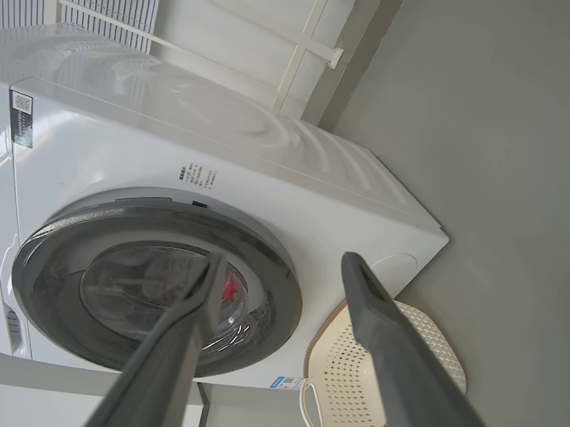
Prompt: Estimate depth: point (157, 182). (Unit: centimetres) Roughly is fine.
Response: Around 40 cm.

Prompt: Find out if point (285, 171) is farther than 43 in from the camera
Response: Nope.

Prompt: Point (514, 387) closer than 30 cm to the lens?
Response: Nope.

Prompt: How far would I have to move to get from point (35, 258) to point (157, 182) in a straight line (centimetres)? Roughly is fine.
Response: Around 21 cm.

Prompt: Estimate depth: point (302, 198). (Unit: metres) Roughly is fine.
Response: Around 0.44 m.

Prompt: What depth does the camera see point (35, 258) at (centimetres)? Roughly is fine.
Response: Around 39 cm.

